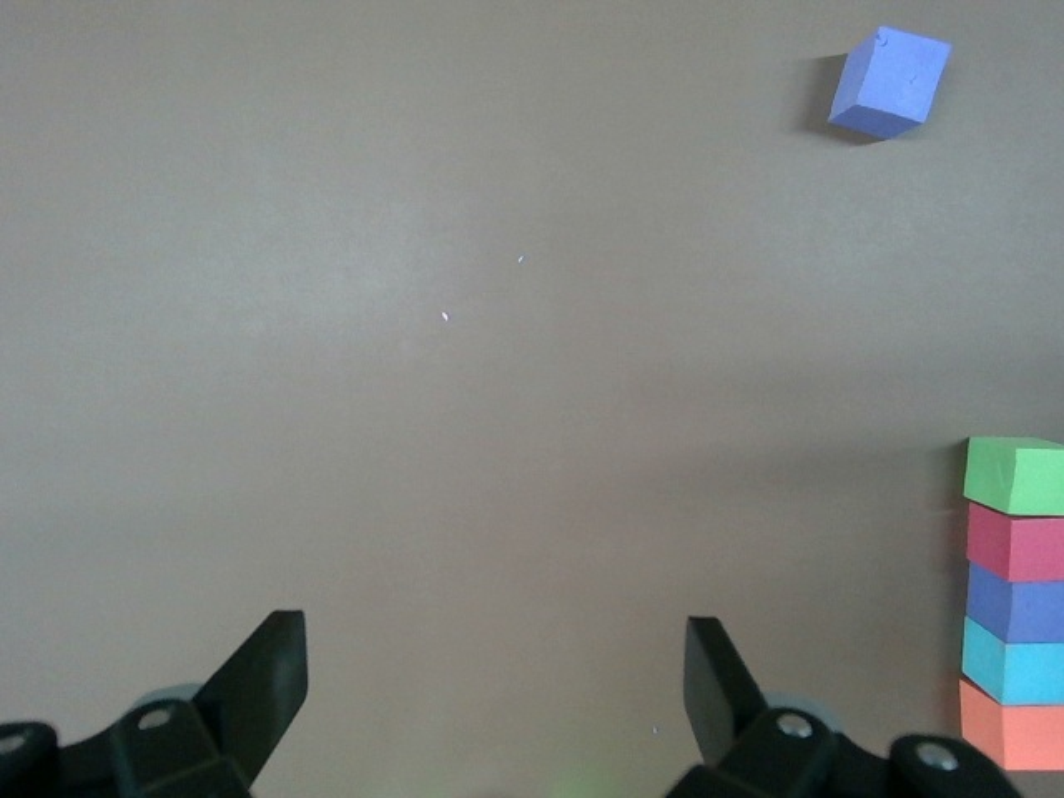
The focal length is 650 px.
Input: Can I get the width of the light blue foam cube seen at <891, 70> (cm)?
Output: 7.8 cm
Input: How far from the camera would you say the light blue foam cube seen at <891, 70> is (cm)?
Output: 51.6 cm
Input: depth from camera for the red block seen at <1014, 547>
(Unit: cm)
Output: 57.1 cm
